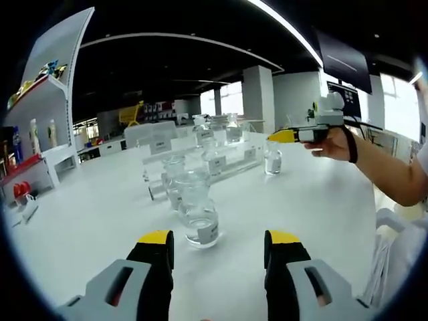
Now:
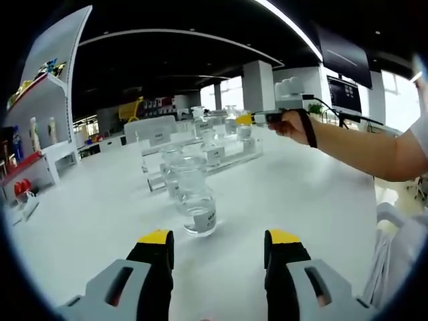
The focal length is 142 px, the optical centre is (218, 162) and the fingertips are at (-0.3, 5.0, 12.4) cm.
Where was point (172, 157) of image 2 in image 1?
[174, 169]
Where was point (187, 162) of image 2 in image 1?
[191, 177]
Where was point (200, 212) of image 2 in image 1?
[204, 226]
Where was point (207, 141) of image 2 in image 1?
[208, 150]
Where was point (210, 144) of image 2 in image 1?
[212, 152]
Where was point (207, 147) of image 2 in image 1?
[208, 156]
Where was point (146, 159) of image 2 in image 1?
[147, 168]
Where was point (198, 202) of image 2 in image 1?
[201, 214]
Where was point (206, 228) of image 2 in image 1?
[209, 240]
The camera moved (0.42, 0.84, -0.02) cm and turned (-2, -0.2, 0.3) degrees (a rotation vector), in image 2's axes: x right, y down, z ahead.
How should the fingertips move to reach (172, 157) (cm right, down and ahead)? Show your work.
In image 1: (174, 169)
Lens distortion: small
Corrected for the turn = (174, 169) rotated by (2, 0.2, -0.3) degrees = (175, 164)
Parallax in y = 164 - 157 = 7 px, too small to triangulate
Estimated depth: about 20.3 cm
Right of the camera: about -6.9 cm
Down from the camera: about -0.8 cm
Offset = (right, down, depth) - fingertips = (-6.9, -0.8, 20.3) - (-0.3, 5.0, 12.4) = (-6.6, -5.8, 7.9) cm
Would the fingertips close on that exact spot? no
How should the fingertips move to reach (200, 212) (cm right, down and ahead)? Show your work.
In image 1: (204, 226)
Lens distortion: small
Corrected for the turn = (204, 226) rotated by (2, 0.2, -0.3) degrees = (205, 220)
Parallax in y = 220 - 212 = 8 px, too small to triangulate
Estimated depth: about 14.2 cm
Right of the camera: about -1.8 cm
Down from the camera: about 5.3 cm
Offset = (right, down, depth) - fingertips = (-1.8, 5.3, 14.2) - (-0.3, 5.0, 12.4) = (-1.5, 0.3, 1.8) cm
Would the fingertips close on that exact spot? no
